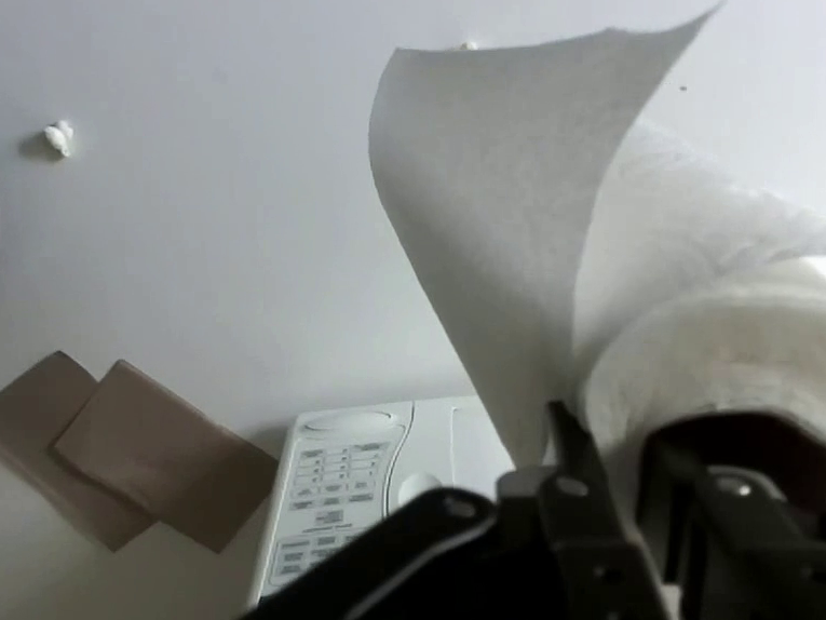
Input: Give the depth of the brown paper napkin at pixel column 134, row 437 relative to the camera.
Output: 639 mm
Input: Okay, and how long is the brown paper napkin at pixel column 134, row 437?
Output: 158 mm
